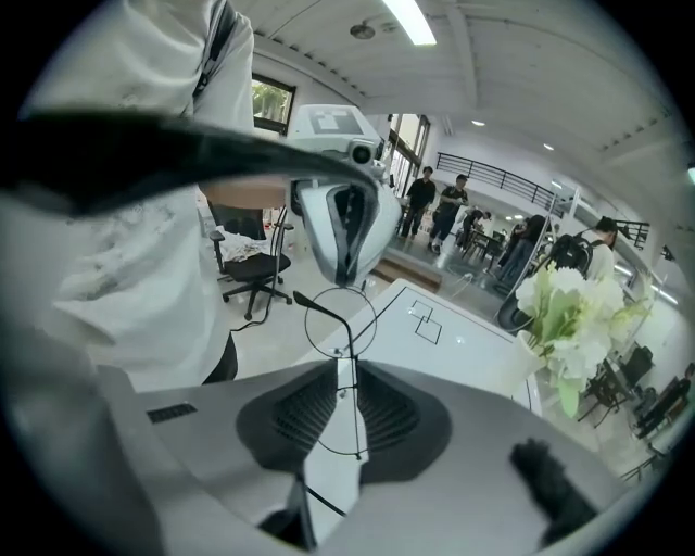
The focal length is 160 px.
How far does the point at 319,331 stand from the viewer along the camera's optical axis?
129.8cm

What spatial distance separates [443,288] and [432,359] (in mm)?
2226

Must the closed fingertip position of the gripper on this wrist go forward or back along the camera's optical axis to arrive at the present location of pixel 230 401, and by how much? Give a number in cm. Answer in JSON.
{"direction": "back", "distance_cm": 6.0}

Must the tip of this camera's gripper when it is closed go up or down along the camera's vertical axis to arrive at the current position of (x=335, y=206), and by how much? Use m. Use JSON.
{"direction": "up", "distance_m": 0.110}

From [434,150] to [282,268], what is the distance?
5.823m

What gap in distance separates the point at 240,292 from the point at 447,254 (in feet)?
12.446

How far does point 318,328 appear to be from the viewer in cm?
132.0

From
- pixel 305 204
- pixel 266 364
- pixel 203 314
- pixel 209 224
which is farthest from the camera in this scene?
pixel 209 224

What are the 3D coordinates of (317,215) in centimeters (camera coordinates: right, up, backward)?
(-2.6, 4.8, -11.6)

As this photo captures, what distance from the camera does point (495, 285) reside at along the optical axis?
2.476 m

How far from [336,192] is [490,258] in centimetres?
460.3

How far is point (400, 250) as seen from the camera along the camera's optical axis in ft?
9.650

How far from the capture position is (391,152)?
3.518 meters

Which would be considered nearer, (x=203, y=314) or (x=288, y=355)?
(x=203, y=314)

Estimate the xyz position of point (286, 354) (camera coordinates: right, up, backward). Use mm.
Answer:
(-469, -539, -1056)

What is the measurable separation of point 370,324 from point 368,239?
13.73 inches

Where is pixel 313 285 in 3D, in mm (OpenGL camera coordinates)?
(-433, -65, -1799)

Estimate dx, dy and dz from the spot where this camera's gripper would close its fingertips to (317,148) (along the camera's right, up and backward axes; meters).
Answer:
(-0.025, 0.175, -0.019)

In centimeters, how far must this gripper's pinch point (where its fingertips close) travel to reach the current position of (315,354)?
24.0

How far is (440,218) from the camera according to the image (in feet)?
9.743

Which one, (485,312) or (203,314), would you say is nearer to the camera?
(203,314)

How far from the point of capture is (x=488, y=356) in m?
0.374

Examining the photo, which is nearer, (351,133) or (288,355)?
(351,133)

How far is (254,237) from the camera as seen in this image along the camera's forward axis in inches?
52.80

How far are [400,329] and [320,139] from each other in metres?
0.434

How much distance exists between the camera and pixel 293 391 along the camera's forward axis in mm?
65

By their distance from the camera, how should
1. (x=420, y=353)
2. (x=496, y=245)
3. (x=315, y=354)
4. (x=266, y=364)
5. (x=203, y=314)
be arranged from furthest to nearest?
(x=496, y=245) > (x=266, y=364) > (x=420, y=353) > (x=315, y=354) > (x=203, y=314)
